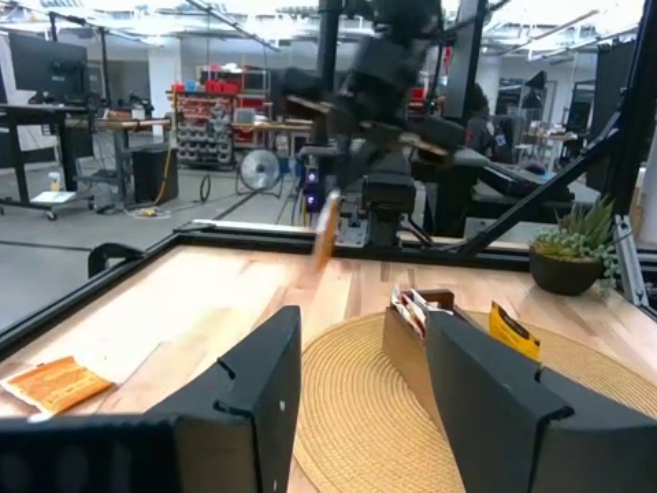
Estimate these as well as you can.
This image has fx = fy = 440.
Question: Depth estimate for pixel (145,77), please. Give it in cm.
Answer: 478.0 centimeters

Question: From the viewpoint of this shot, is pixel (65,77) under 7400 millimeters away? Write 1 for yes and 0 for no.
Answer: 1

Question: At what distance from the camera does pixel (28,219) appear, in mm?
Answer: 3396 millimeters

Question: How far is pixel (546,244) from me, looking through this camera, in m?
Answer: 0.680 meters

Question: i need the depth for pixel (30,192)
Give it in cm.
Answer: 373.8 centimeters

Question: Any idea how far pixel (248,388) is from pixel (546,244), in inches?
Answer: 27.8 inches

